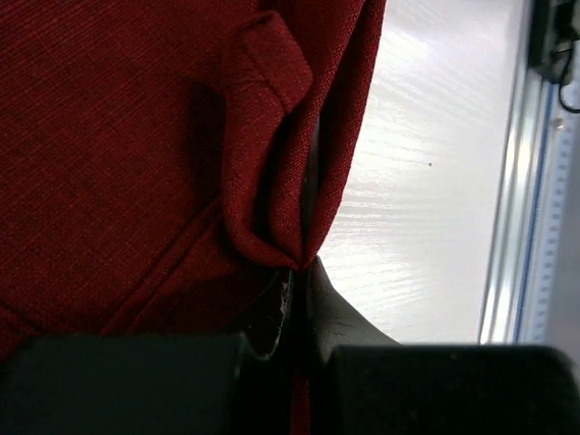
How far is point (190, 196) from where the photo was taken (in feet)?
0.406

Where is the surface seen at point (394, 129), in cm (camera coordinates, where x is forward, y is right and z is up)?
(18.9, 5.0, 4.2)

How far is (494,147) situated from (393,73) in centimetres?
11.8

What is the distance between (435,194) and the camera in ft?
0.718

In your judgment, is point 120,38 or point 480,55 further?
point 480,55

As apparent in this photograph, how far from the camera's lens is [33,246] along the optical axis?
0.320ft

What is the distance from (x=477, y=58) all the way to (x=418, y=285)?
139mm

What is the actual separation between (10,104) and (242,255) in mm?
75

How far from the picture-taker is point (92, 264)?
10.7 cm

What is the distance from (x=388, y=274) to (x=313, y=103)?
0.109m

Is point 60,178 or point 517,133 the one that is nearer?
point 60,178

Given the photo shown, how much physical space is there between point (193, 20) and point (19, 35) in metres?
0.045

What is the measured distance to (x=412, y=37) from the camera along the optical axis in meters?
0.189

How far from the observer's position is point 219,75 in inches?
4.90

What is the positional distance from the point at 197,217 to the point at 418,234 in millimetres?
132

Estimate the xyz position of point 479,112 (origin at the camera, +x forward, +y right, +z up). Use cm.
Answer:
(24.1, 11.7, 6.5)

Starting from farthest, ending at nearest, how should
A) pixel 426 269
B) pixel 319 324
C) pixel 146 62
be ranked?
pixel 426 269 > pixel 146 62 > pixel 319 324

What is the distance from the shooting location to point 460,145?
231mm

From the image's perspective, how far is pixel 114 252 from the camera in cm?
11.0

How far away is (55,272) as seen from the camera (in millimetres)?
101

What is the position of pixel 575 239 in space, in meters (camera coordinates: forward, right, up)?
(0.397, 0.293, -0.023)

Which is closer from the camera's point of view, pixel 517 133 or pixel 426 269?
pixel 426 269

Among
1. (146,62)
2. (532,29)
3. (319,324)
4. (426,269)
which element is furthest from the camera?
(532,29)
